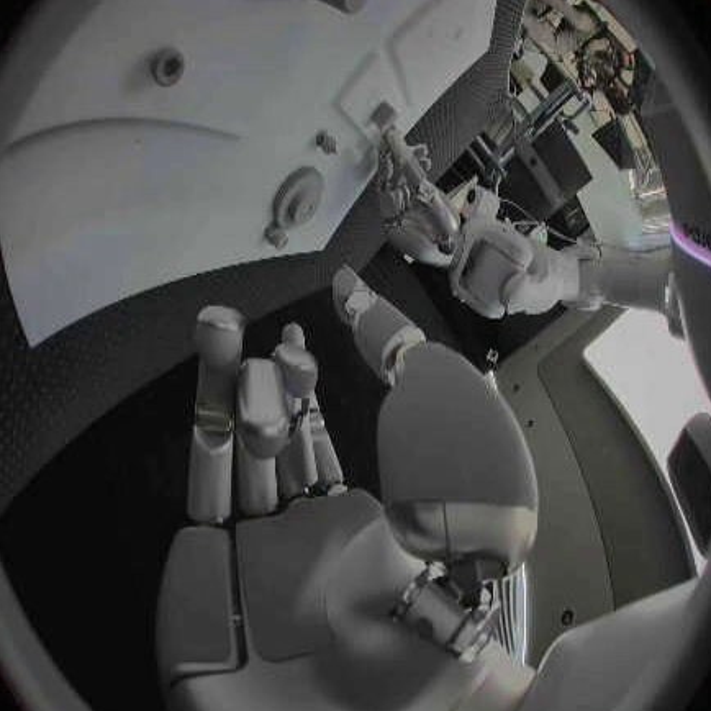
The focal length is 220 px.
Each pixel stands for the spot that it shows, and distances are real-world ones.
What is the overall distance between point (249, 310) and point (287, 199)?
0.190 m

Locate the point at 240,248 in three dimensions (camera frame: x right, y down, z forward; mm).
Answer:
(-115, -88, 194)

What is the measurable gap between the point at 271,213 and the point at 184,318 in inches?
5.12

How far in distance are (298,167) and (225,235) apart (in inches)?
3.34

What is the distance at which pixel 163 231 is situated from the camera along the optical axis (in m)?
0.106

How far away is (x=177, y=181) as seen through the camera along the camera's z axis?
92 mm

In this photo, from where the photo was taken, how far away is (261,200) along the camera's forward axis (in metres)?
0.171

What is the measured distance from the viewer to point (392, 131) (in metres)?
0.210

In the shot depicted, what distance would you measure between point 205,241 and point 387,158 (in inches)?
9.06

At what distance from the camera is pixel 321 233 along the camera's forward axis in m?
0.326

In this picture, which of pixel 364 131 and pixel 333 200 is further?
pixel 333 200

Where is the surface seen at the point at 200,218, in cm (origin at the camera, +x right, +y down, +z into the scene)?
(-11.5, -8.4, 12.9)

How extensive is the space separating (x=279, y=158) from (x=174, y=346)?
201 millimetres

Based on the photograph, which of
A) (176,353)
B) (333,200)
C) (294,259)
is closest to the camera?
(176,353)

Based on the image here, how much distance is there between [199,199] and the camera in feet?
0.380

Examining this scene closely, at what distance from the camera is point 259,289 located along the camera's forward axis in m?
0.306

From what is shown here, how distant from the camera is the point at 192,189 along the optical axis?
4.17 inches

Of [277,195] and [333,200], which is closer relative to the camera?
[277,195]

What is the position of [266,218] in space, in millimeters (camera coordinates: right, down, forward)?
(-89, -111, 196)

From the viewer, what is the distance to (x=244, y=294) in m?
0.277

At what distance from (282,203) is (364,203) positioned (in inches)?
9.22

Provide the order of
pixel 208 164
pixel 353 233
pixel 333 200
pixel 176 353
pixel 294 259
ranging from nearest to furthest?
pixel 208 164, pixel 176 353, pixel 333 200, pixel 294 259, pixel 353 233

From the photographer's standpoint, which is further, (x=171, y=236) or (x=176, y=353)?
(x=176, y=353)
